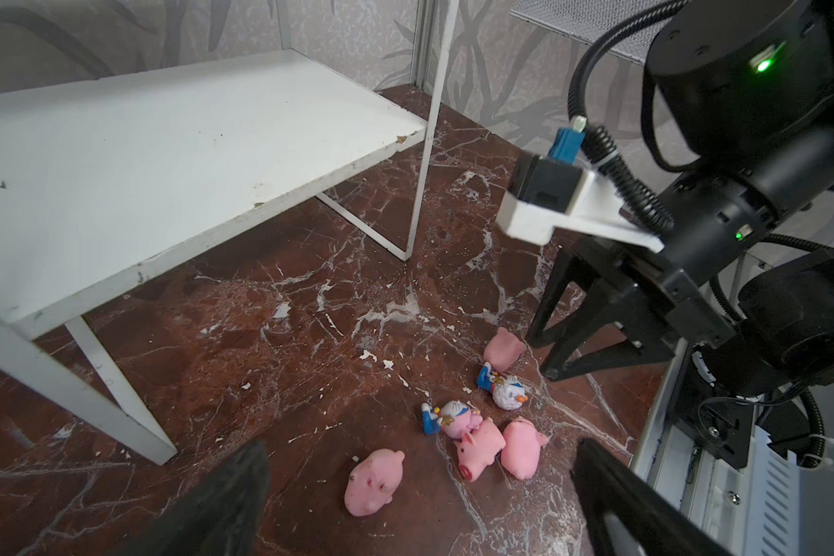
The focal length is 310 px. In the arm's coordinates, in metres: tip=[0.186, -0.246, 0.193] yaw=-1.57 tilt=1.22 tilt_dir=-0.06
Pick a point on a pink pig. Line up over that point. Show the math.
Pink pig: at (479, 446)
Going straight down, the gripper lands at: (374, 537)
Error right in the image ≈ 0.078 m
Error up in the image ≈ 0.052 m
Image right, in the arm's axes = (cos(yaw), sin(yaw)) = (cos(-1.57), sin(-1.57)) = (0.001, -1.000)
Image up, in the arm's axes = (-sin(yaw), cos(yaw)) = (1.000, 0.001)
Move = error right × image right + error up × image up = 0.078 × (0.001, -1.000) + 0.052 × (1.000, 0.001) = (0.052, -0.078) m
Target = tip + move = (0.186, -0.246) + (0.052, -0.078) = (0.238, -0.324) m
Distance to move = √(0.052² + (-0.078)²) = 0.094 m
Lined up before moving (within 0.02 m)? 0.094 ≥ 0.02, so no
